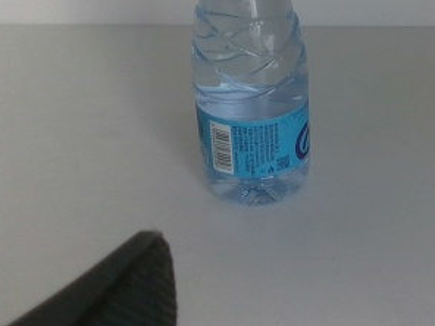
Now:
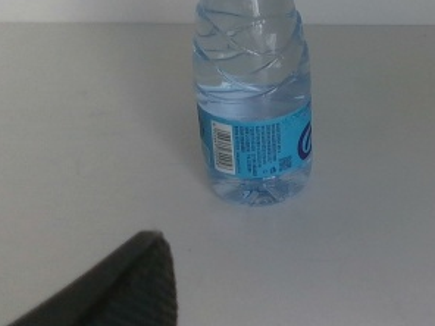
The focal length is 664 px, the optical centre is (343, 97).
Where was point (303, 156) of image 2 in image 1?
[301, 156]
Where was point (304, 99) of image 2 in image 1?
[302, 99]
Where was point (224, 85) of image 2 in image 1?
[222, 86]
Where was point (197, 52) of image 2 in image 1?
[196, 53]
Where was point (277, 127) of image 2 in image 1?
[275, 127]
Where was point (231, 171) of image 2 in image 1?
[230, 170]
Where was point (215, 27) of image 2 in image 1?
[213, 28]
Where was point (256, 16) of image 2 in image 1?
[254, 18]
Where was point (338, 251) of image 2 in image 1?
[336, 250]
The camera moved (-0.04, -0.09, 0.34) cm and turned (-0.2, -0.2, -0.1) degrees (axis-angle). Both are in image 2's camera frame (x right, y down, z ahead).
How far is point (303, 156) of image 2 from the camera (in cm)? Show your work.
In image 1: (301, 156)
Lens distortion: small
With the camera's turn undone = (301, 156) rotated by (0.2, 0.2, 0.1) degrees = (303, 154)
Disparity in y = 154 - 156 = -2 px, too small to triangulate
Depth ≈ 39.0 cm
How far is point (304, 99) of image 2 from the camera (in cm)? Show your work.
In image 1: (302, 99)
Lens distortion: small
With the camera's turn undone = (302, 99) rotated by (0.2, 0.2, 0.1) degrees = (304, 97)
Disparity in y = 97 - 99 = -2 px, too small to triangulate
Depth ≈ 38.0 cm
